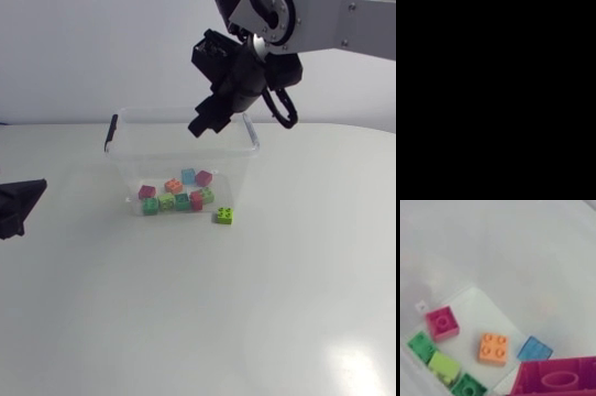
depth at the spot at (464, 264) ... 35.1 cm
depth at the spot at (557, 270) ... 27.7 cm
depth at the spot at (456, 339) ... 35.1 cm
